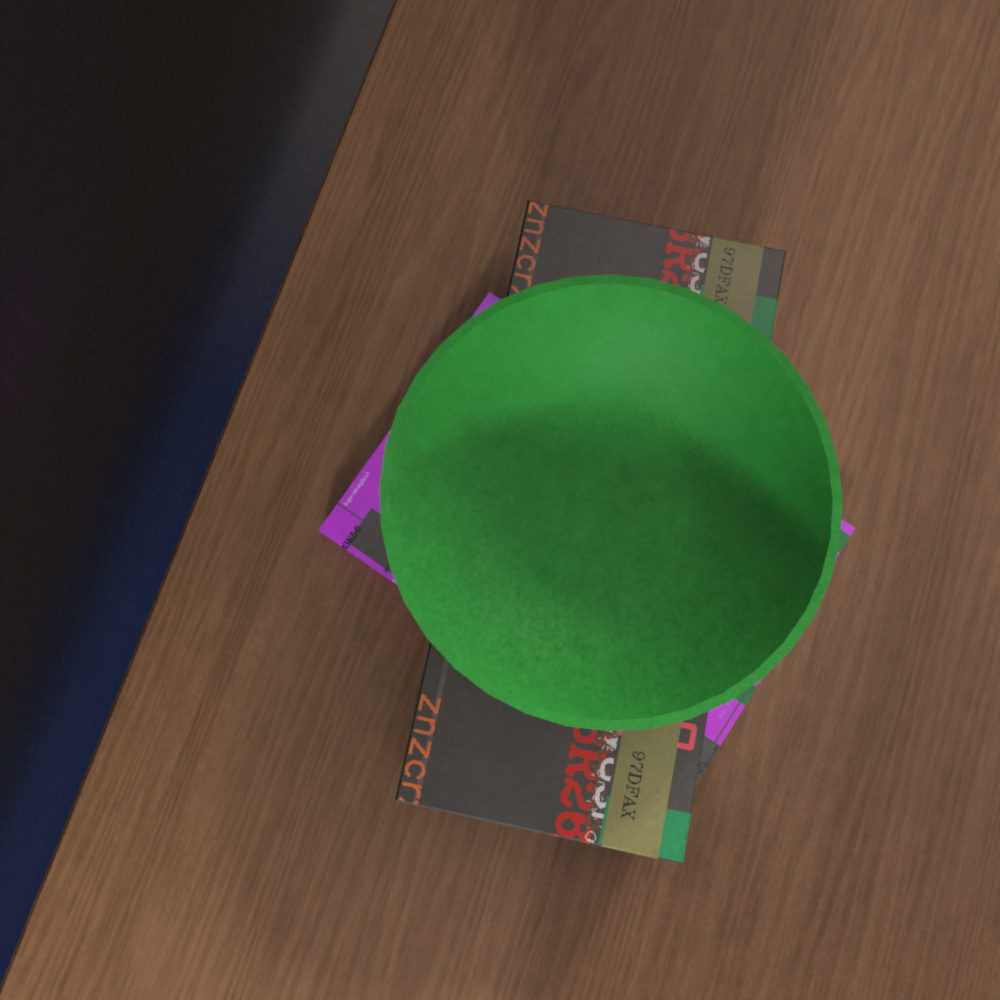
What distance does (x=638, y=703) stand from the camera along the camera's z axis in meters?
0.270

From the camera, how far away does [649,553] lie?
30.3cm

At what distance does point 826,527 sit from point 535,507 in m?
0.092

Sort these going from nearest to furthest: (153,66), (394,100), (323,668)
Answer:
(153,66), (323,668), (394,100)

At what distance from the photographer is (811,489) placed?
0.279 m

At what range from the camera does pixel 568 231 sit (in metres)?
0.326

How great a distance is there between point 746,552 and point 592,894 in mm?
149

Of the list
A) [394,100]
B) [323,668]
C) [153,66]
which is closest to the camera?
[153,66]

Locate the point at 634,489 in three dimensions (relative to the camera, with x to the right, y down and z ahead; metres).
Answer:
(0.045, -0.004, 0.307)

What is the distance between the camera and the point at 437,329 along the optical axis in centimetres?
38.2

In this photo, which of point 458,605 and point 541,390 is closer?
point 458,605

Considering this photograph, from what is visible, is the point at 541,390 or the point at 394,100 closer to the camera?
the point at 541,390

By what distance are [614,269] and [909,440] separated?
0.489 feet

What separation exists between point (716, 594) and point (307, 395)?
18.7 cm

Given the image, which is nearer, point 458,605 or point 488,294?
point 458,605

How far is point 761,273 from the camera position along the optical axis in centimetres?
32.4

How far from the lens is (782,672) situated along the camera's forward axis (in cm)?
35.9

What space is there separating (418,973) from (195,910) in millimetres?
88

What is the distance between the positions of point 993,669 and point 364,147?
1.111ft

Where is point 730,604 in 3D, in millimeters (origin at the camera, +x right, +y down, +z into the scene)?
(73, 33, 289)

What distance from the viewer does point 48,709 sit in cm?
35.0

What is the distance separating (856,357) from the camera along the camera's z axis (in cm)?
38.0

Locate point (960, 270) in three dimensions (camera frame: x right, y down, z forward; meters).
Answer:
(0.196, -0.098, 0.387)
